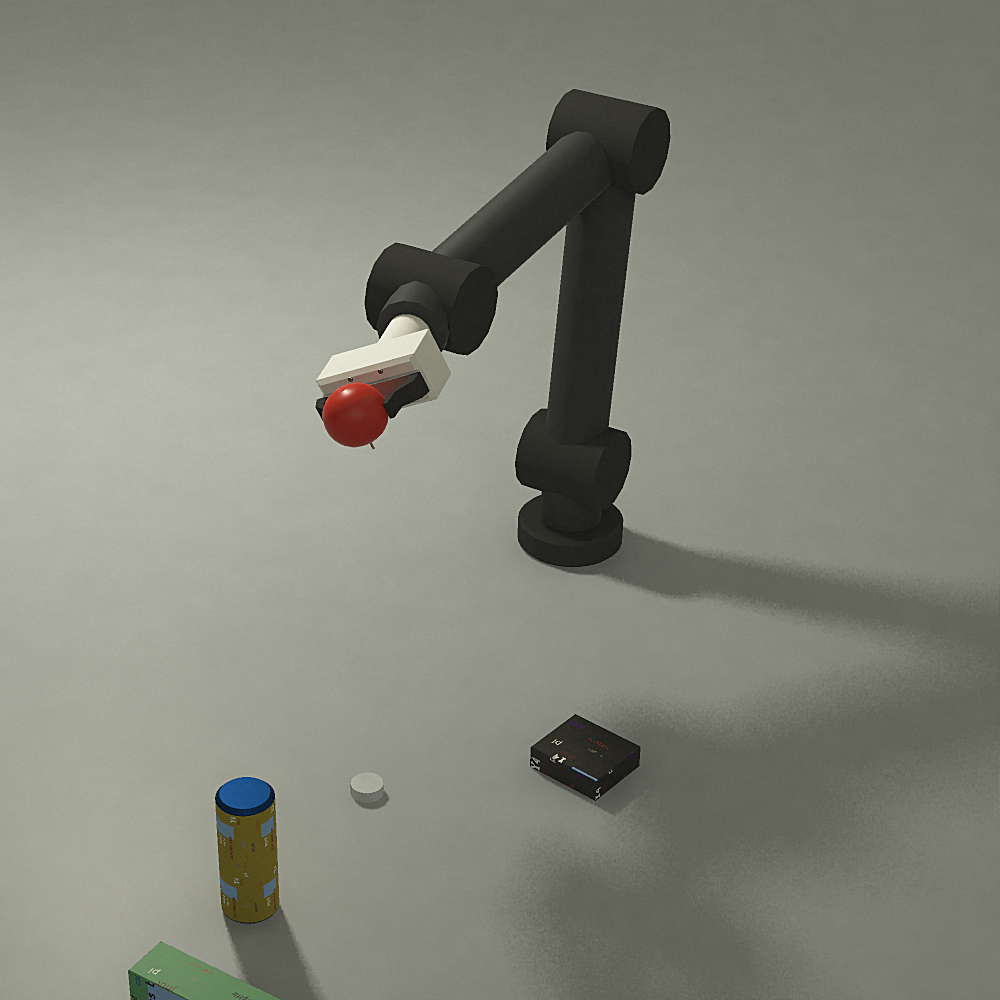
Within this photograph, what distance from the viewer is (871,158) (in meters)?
3.56

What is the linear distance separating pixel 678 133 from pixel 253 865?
2094 millimetres

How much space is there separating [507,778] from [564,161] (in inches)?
25.56

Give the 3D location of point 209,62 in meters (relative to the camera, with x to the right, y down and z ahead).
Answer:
(-0.543, -0.818, 3.902)

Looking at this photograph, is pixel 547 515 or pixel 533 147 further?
pixel 533 147

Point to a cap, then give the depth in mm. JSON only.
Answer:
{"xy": [367, 787], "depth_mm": 2057}

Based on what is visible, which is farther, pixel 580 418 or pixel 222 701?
pixel 580 418

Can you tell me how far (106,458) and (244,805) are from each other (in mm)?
891

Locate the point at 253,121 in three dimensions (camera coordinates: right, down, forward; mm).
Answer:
(-431, -661, 3645)

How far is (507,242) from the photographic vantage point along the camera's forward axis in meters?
2.15

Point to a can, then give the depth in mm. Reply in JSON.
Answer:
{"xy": [247, 849], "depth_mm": 1854}

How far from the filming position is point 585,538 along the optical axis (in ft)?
7.95

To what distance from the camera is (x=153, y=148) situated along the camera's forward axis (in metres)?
3.53

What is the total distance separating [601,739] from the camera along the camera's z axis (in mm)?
2109

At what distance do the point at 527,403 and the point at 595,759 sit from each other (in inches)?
31.43

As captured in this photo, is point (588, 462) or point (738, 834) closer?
point (738, 834)

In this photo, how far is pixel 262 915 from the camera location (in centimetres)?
189.8

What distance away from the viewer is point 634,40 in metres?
4.07

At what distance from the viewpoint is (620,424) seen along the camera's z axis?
2.73m
